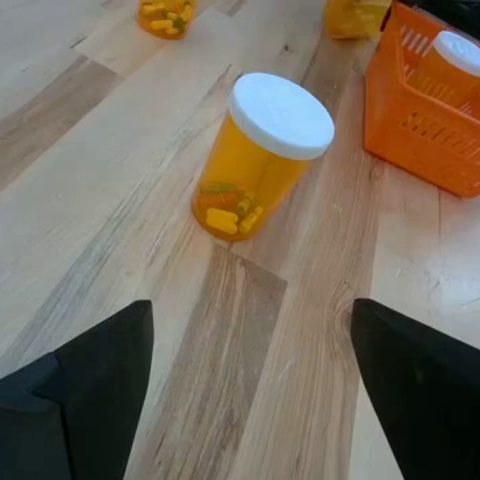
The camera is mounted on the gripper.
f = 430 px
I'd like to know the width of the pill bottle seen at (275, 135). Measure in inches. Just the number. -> 1.5
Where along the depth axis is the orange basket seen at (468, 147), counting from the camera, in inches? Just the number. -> 11.2
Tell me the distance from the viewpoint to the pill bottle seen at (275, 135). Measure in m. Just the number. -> 0.160
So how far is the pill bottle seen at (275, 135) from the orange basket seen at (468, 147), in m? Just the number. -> 0.191
